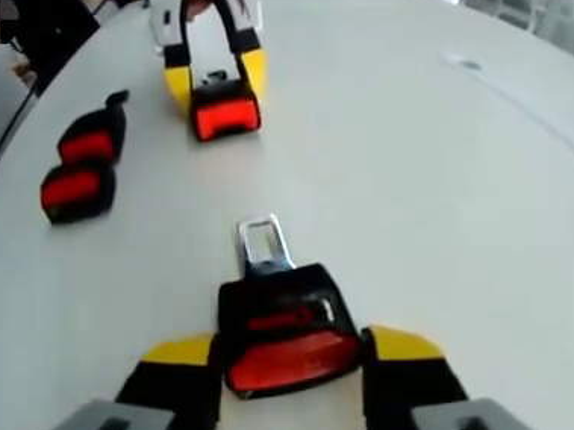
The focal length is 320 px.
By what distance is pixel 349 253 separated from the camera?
16.0 cm

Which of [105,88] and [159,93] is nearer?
[159,93]

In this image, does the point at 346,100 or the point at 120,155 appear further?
the point at 346,100

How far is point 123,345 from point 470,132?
290 millimetres

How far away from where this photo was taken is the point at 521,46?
487 millimetres

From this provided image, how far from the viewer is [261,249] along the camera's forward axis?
16.3cm

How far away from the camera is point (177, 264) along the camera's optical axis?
0.522 feet

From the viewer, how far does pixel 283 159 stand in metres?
0.216

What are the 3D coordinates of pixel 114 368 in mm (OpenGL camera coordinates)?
(-78, -72, -118)

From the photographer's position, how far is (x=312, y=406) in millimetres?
110

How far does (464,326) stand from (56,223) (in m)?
0.241

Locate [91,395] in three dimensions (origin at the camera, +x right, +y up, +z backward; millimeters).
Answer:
(-87, -84, -107)

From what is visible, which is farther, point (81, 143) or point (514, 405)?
point (81, 143)

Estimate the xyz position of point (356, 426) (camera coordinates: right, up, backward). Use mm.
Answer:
(27, -83, -102)

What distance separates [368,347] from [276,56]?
1.193 feet

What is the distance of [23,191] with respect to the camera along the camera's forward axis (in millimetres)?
206

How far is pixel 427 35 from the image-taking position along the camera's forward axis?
45.4 centimetres

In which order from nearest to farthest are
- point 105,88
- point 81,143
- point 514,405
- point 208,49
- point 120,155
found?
point 514,405, point 81,143, point 120,155, point 105,88, point 208,49

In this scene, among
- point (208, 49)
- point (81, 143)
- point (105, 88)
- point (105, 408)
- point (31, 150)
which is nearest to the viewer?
point (105, 408)

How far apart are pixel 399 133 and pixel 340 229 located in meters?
0.111

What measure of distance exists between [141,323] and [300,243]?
90 mm

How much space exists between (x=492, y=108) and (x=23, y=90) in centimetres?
64.1

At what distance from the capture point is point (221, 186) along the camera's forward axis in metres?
0.199
